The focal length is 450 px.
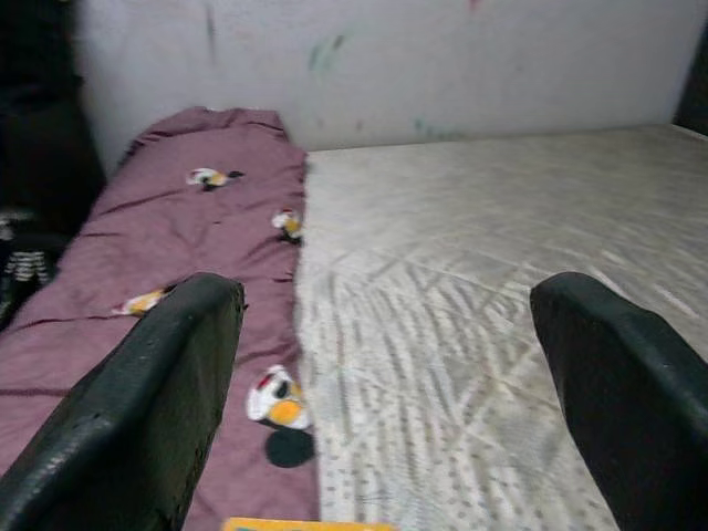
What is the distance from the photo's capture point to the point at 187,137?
3.882 ft

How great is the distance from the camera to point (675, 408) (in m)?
0.061

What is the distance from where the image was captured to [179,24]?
116.4cm

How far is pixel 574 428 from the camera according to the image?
87mm

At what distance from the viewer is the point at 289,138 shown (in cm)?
134.3

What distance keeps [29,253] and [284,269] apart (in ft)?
2.138

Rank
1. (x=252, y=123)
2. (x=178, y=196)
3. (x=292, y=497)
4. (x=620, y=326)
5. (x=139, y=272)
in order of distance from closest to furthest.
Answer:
1. (x=620, y=326)
2. (x=292, y=497)
3. (x=139, y=272)
4. (x=178, y=196)
5. (x=252, y=123)

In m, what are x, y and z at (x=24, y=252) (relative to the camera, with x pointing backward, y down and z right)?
(-1.014, -0.017, -0.737)

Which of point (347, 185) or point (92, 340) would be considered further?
point (347, 185)

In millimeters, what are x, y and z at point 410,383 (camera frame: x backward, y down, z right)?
(-575, 156, 72)

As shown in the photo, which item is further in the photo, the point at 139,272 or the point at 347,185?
the point at 347,185

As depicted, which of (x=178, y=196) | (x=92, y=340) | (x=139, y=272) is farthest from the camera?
(x=178, y=196)

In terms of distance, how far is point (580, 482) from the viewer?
0.457m

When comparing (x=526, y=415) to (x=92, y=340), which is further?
(x=92, y=340)

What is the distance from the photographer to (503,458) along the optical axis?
483 millimetres

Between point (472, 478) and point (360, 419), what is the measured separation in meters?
0.137

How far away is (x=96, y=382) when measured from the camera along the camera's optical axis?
0.203ft

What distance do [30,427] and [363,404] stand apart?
0.381 m

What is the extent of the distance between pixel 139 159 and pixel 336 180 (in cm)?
49.4

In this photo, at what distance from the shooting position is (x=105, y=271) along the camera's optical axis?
79.2 centimetres

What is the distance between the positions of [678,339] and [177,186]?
108.4 centimetres

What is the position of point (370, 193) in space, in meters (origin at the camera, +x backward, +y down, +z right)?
(-1.075, -0.159, 0.037)

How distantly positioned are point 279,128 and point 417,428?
37.98 inches
